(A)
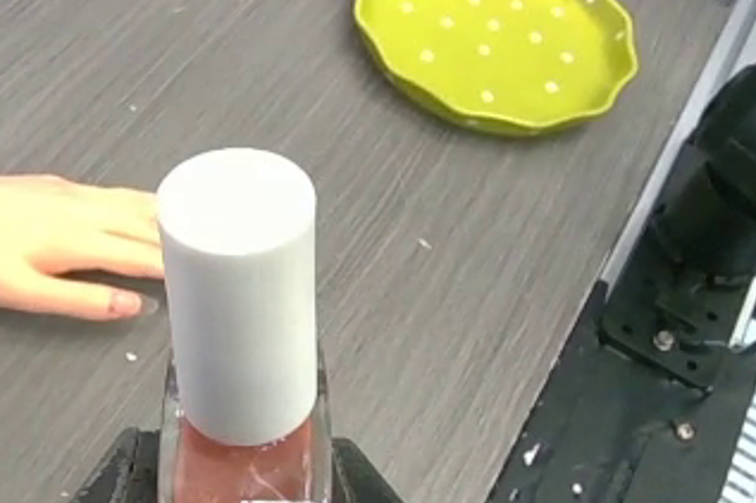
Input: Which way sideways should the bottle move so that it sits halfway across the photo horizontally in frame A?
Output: Right.
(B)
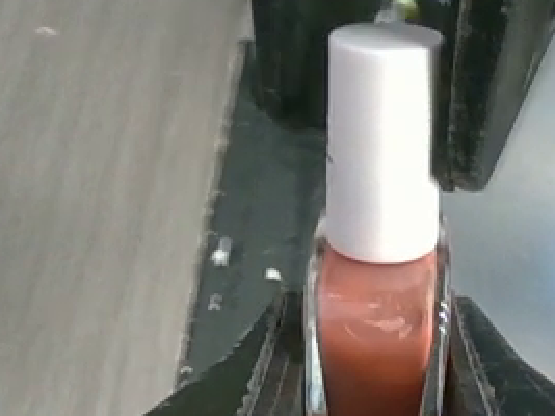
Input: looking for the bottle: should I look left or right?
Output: Right.
